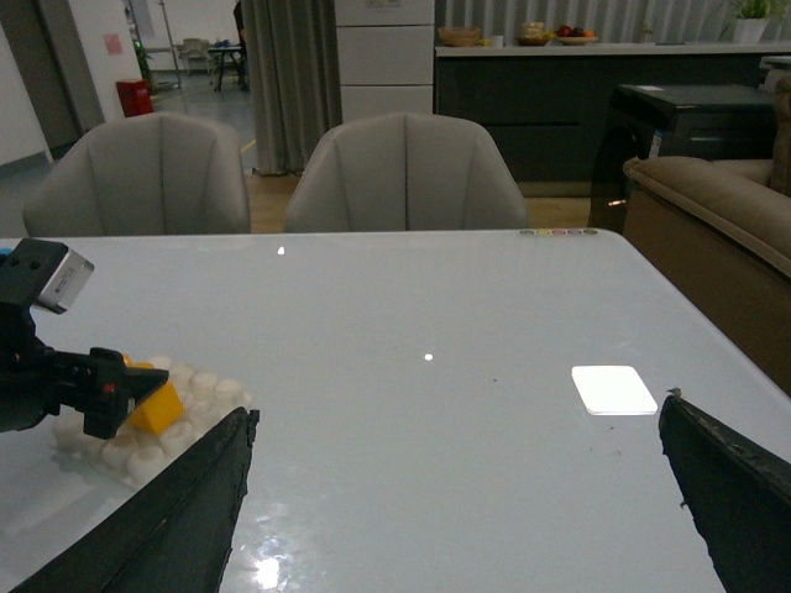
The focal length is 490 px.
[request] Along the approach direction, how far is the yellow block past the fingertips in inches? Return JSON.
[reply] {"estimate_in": 9.4}
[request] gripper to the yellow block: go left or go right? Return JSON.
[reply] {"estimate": "left"}
